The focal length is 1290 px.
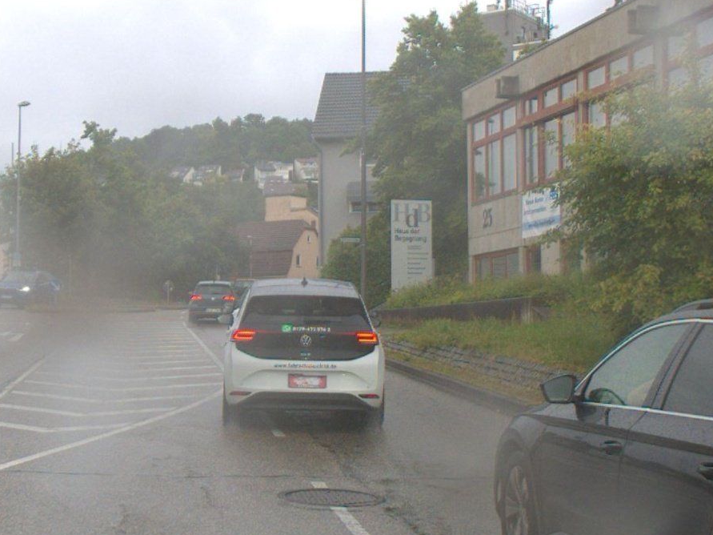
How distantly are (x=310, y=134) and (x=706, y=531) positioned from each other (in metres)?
53.9

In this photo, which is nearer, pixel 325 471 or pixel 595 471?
pixel 595 471

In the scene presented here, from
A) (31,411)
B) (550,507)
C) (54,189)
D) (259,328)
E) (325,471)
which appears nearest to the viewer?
(550,507)

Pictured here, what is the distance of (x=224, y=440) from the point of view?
12.5 meters

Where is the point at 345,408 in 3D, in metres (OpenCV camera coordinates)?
(-0.12, 1.37, 13.22)

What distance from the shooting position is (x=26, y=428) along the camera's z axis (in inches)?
504

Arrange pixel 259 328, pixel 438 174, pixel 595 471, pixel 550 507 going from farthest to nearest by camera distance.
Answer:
pixel 438 174, pixel 259 328, pixel 550 507, pixel 595 471

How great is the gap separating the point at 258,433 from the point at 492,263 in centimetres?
2618

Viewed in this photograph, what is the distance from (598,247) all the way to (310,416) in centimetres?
488

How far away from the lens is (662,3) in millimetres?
29093

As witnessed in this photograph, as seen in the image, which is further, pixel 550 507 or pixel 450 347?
pixel 450 347

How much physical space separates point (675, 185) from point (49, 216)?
183 feet

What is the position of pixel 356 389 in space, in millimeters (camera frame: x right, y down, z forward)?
(-7, 1185, 13230)

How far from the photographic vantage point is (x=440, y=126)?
42.2 meters

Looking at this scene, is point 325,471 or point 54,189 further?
point 54,189

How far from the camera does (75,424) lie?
13556 mm

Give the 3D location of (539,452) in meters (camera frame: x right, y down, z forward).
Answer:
(0.98, 0.95, 7.10)

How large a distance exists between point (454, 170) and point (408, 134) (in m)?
2.23

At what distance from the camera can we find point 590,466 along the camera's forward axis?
6.22 metres

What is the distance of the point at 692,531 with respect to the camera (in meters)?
5.13

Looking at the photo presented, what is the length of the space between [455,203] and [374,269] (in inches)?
327

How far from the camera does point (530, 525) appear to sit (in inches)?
278

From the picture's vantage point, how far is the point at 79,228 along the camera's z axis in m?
68.3
